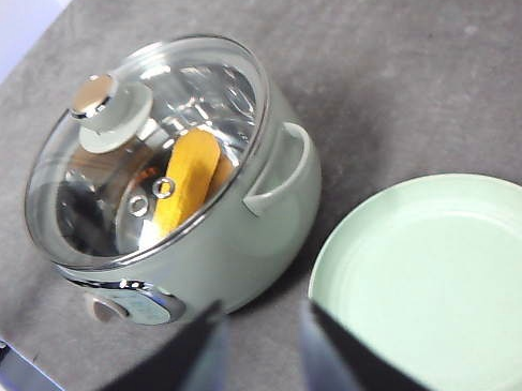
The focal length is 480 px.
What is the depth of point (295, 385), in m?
0.393
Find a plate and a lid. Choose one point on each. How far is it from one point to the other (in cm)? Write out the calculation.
Plate: at (462, 277), depth ≈ 37.1 cm
Lid: at (157, 133), depth ≈ 50.2 cm
Offset in the image plane ≈ 29.5 cm
Depth offset = 50.2 - 37.1 = 13.1 cm
Total distance = √(offset in the image plane² + depth offset²) = √(29.5² + 13.1²) = 32.3 cm
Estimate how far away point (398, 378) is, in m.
0.089
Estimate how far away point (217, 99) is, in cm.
48.8
